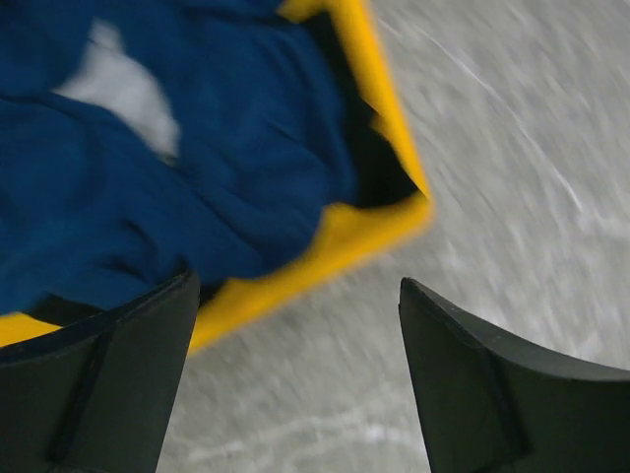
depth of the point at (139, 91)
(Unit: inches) Looking through the camera, the point at (139, 91) is about 8.2 inches away.
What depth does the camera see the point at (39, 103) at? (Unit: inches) Looking through the camera, the point at (39, 103) is about 7.1 inches away.
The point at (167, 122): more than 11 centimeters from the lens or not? Yes
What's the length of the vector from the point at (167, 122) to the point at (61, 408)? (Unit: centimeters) Going straight from the point at (167, 122) to the point at (61, 408) covers 17.7 centimeters.
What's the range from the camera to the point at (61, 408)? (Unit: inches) The point at (61, 408) is at a depth of 2.8 inches.
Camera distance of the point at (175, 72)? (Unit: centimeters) The point at (175, 72) has a depth from the camera of 21.2 centimeters.
